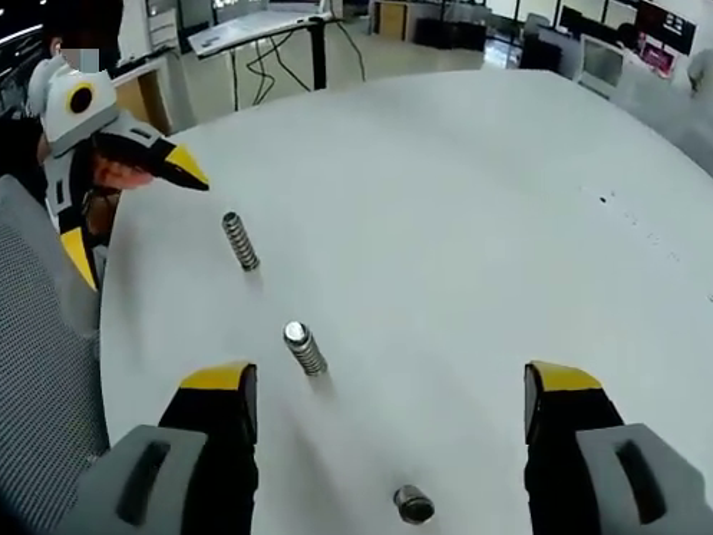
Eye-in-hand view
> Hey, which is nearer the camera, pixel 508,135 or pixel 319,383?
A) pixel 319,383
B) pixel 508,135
A
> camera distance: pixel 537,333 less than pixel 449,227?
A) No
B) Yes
B
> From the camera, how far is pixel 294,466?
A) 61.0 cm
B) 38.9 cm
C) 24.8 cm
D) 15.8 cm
D
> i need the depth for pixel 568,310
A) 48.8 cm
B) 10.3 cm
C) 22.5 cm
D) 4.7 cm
C
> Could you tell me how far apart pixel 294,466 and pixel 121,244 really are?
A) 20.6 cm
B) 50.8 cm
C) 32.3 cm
C
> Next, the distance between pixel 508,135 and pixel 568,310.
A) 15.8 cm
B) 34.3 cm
B
